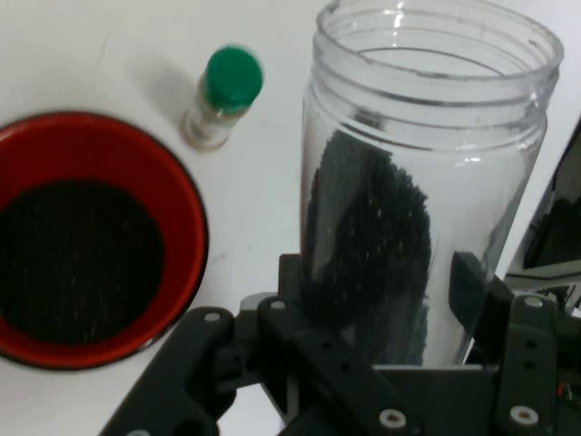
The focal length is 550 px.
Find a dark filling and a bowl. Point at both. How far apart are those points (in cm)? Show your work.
Dark filling: at (76, 262), depth: about 38.4 cm
Bowl: at (181, 219), depth: about 37.2 cm
Offset across the image: about 8.0 cm
Depth offset = 38.4 - 37.2 = 1.2 cm
Straight-line distance = sqrt(offset across the image^2 + depth offset^2) = sqrt(8.0^2 + 1.2^2) = 8.1 cm
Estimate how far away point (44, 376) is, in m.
0.372
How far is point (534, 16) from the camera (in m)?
0.613
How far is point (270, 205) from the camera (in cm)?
45.5
